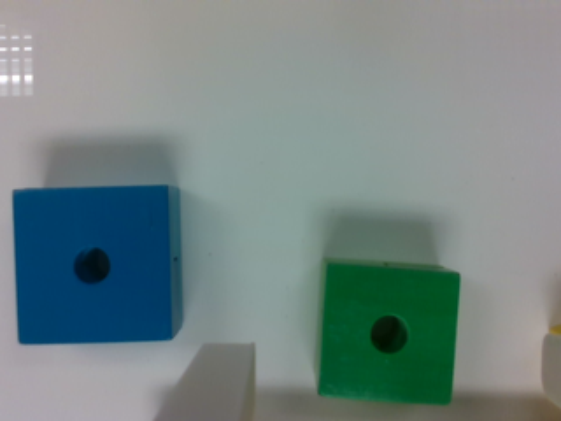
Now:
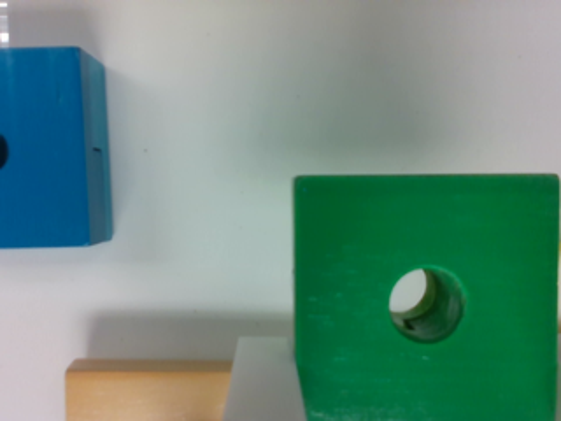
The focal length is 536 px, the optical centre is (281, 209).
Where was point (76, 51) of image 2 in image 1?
[165, 188]
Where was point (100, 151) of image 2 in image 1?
[177, 259]
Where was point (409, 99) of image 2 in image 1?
[423, 214]
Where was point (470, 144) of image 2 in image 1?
[474, 251]
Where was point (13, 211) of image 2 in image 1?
[111, 312]
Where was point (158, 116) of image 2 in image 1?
[221, 227]
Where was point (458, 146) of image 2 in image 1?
[464, 253]
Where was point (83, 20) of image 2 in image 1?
[163, 152]
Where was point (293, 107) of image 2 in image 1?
[329, 221]
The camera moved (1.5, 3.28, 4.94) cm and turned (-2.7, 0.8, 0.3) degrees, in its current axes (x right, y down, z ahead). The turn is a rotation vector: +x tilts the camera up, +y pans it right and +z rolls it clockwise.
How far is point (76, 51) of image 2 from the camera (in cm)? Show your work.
In image 1: (165, 188)
Lens distortion: small
Without the rotation = (165, 188) rotated by (2.7, -0.8, -0.3) degrees = (157, 163)
Disparity in y = 163 - 51 = 112 px
Pixels from centre = 163 - 209 = -46 px
Depth = (focal length * move down - pixels from centre * move ahead) / disparity = (536 * 3.28 - (-46) * 4.94) / 112 = (1758.08 - (-227.24)) / 112 = 1985.32 / 112 = 17.7 cm
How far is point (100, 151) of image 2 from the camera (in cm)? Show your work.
In image 1: (177, 259)
Lens distortion: small
Without the rotation = (177, 259) rotated by (2.7, -0.8, -0.3) degrees = (170, 234)
Disparity in y = 234 - 151 = 83 px
Pixels from centre = 234 - 209 = 25 px
Depth = (focal length * move down - pixels from centre * move ahead) / disparity = (536 * 3.28 - 25 * 4.94) / 83 = (1758.08 - 123.5) / 83 = 1634.58 / 83 = 19.7 cm
